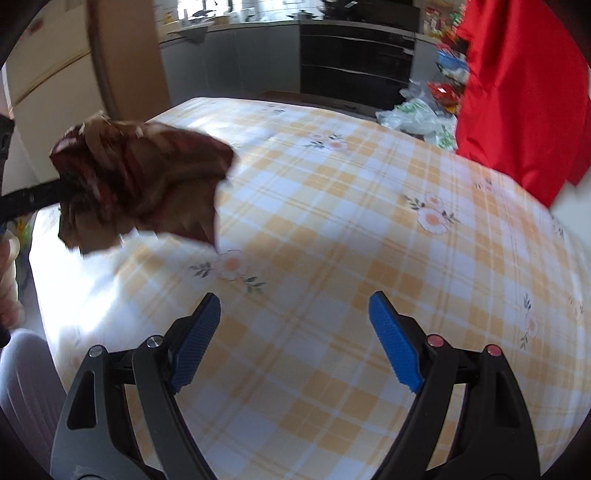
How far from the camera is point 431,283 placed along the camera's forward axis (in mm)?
173

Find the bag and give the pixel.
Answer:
(137, 188)

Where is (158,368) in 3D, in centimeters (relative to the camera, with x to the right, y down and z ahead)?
(-4.5, 4.3, 5.5)

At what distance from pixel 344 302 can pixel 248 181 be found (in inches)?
6.90

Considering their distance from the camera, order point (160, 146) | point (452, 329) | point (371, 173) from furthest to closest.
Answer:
point (371, 173) > point (452, 329) > point (160, 146)

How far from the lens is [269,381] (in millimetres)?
131

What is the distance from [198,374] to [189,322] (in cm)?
8.4

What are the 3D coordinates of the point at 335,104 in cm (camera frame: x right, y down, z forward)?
(32.9, -110.2, 165.5)

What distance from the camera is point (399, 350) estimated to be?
7.6cm

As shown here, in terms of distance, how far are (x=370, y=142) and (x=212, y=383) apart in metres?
0.364

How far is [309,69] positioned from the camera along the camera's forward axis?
4.961ft

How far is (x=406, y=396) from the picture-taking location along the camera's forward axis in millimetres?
117

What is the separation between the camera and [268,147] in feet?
1.022

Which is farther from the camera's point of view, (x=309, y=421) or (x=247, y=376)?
(x=247, y=376)

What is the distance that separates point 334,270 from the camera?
18.5 cm

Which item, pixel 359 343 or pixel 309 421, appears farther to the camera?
pixel 359 343

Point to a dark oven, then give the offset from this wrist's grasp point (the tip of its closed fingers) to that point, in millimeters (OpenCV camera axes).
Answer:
[355,55], offset (441, -1394, 1138)

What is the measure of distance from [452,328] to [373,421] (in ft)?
0.321

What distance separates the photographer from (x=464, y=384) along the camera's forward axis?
113mm
